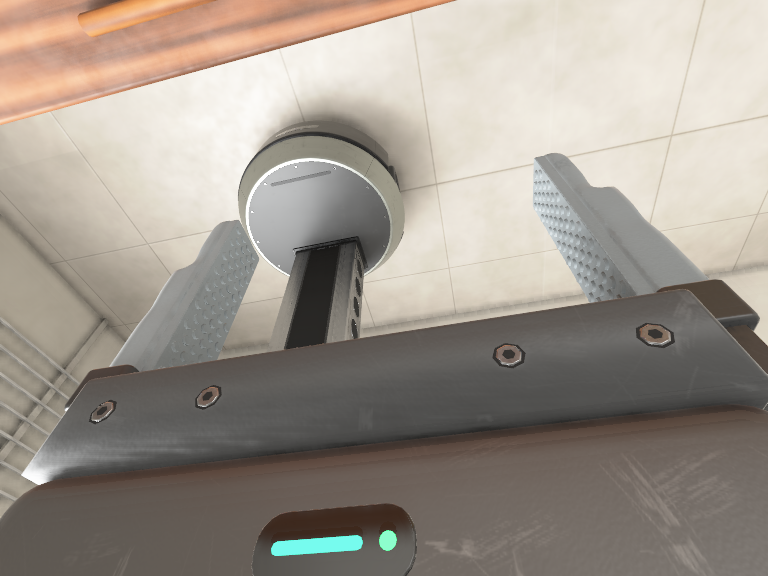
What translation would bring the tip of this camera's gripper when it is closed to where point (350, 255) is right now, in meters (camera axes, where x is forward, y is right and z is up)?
(1.074, -0.105, 0.073)

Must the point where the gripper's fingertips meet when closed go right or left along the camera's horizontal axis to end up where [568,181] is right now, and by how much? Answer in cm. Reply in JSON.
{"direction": "right", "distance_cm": 5.6}

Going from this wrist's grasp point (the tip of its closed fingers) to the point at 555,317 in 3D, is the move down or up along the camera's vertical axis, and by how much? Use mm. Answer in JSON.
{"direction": "down", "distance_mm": 34}

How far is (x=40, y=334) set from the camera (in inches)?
62.74

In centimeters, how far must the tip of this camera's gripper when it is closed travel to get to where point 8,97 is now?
72.4

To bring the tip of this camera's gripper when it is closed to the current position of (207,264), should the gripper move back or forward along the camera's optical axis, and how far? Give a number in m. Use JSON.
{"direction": "back", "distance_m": 0.021}

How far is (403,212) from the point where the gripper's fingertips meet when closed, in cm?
116.4

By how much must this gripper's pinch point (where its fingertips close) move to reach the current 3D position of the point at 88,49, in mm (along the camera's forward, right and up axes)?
(373, -397, 291)

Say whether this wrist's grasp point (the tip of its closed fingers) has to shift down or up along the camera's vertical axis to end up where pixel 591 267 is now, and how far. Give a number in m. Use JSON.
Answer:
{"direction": "down", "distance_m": 0.024}

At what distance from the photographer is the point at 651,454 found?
4.4 centimetres

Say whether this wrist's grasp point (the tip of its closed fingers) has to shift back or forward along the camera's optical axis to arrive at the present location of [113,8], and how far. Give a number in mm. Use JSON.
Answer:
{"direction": "forward", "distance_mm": 326}

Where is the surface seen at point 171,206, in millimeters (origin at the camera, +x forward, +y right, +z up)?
(1498, -818, 314)

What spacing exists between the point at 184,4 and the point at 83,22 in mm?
131

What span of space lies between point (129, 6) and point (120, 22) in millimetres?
25

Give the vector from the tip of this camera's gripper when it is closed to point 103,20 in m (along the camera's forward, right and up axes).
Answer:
(0.332, -0.347, 0.302)

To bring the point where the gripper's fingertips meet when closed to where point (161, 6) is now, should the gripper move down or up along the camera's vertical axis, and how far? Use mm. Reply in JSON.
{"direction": "up", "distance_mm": 313}

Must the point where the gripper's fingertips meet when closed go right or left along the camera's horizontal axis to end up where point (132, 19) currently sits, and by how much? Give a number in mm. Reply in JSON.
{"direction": "left", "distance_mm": 312}

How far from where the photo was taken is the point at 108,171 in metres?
1.408

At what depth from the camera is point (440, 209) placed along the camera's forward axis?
4.931ft
